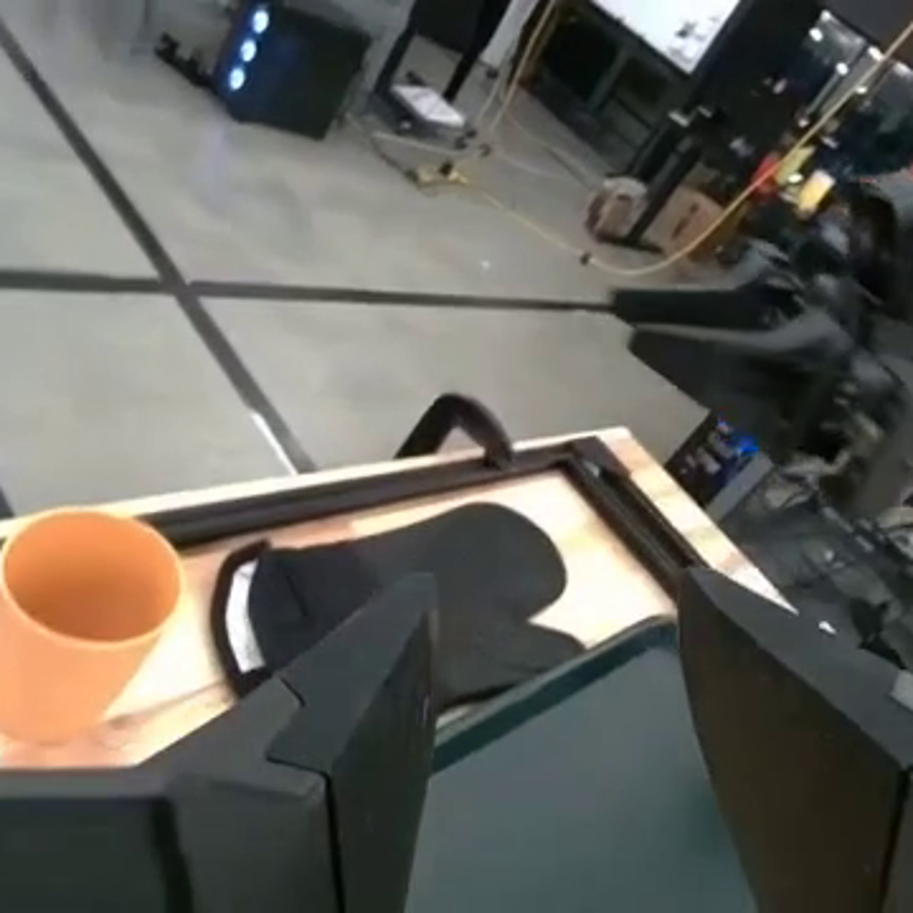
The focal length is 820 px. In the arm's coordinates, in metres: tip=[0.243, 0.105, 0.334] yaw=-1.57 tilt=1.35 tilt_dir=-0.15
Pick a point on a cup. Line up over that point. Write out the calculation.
Cup: at (82, 617)
Where the gripper would land: below the image
Gap right in the image ≈ -0.060 m
Gap up in the image ≈ 0.215 m
Image right, in the arm's axes = (cos(yaw), sin(yaw)) = (cos(-1.57), sin(-1.57)) = (0.001, -1.000)
Image up, in the arm's axes = (-sin(yaw), cos(yaw)) = (1.000, 0.001)
Move = gap right × image right + gap up × image up = -0.060 × (0.001, -1.000) + 0.215 × (1.000, 0.001) = (0.215, 0.060) m
Goal = tip + move = (0.243, 0.105) + (0.215, 0.060) = (0.458, 0.165) m
Distance to move = √(0.215² + 0.060²) = 0.223 m
Lined up already (within 0.02 m)? 0.223 ≥ 0.02, so no
